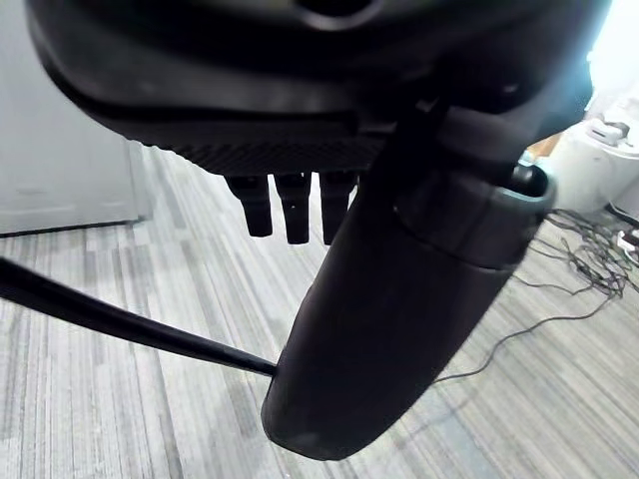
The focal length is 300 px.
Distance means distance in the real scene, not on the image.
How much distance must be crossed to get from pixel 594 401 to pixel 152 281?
1.282 metres

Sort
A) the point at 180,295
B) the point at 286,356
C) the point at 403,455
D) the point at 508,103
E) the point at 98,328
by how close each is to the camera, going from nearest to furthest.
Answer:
1. the point at 508,103
2. the point at 98,328
3. the point at 286,356
4. the point at 403,455
5. the point at 180,295

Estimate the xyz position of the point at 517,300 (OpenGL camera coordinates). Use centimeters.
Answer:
(65.2, -16.6, -107.6)

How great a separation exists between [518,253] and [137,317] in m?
0.094

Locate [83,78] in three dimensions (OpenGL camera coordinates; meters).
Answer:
(-0.042, 0.030, -0.051)

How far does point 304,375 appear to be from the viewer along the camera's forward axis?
0.293 ft

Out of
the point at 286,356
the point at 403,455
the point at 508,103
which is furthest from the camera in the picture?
the point at 403,455

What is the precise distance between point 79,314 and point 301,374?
57 millimetres

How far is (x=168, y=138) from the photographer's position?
0.062 metres

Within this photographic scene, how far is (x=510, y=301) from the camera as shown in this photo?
106.0 cm

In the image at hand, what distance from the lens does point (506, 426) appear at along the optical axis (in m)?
0.716

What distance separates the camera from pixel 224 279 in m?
0.893

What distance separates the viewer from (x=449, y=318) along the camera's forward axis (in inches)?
2.61

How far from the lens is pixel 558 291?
3.856 feet

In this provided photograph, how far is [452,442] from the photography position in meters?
0.662

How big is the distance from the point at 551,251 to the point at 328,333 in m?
1.638

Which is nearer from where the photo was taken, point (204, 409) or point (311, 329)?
point (311, 329)

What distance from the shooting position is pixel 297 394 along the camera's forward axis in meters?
0.094

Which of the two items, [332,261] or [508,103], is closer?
[508,103]

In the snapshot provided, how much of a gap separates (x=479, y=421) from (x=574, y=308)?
0.713m

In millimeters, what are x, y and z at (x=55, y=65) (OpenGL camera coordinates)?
(-46, 31, -49)

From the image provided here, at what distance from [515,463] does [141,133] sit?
0.877 metres
